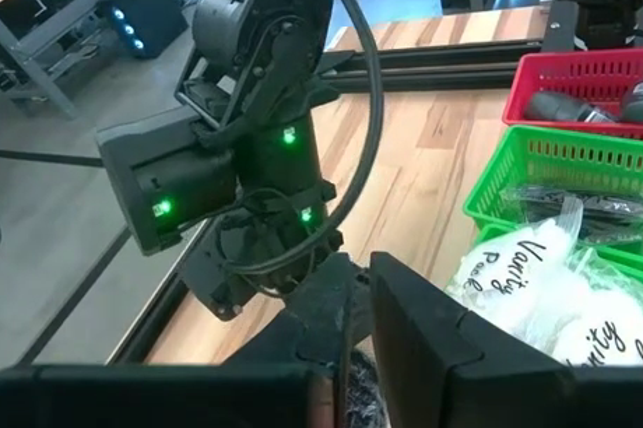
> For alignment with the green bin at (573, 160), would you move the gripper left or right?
Right.
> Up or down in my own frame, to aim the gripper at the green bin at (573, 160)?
Down.
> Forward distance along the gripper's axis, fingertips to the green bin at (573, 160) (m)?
0.282 metres.
